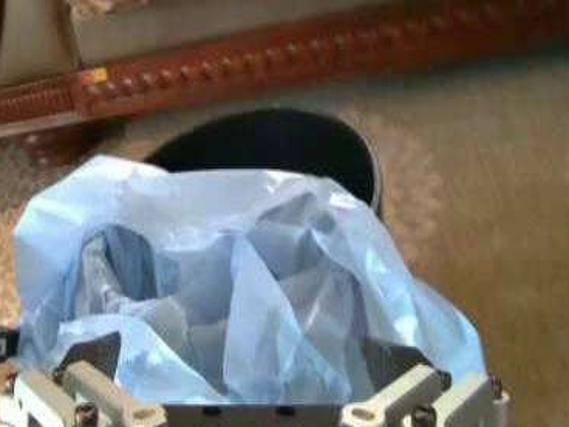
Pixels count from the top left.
depth of the surface at (475,181)
Roughly is fine.
79 cm
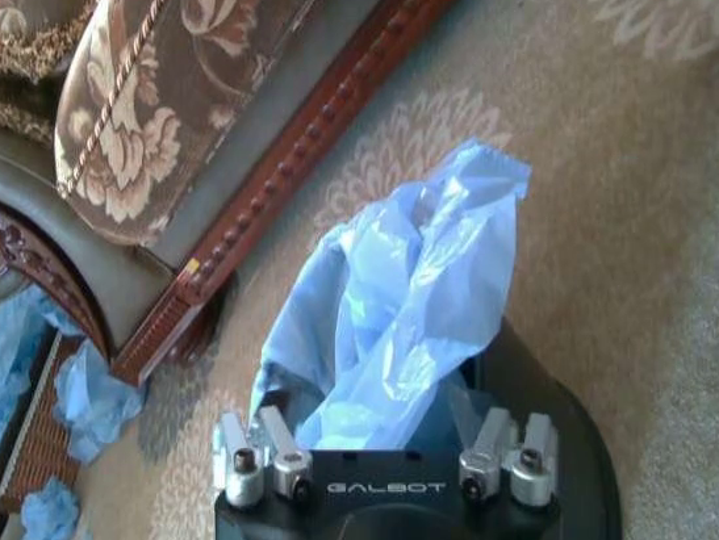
depth of the surface at (5,367)
Roughly is fine.
121 cm
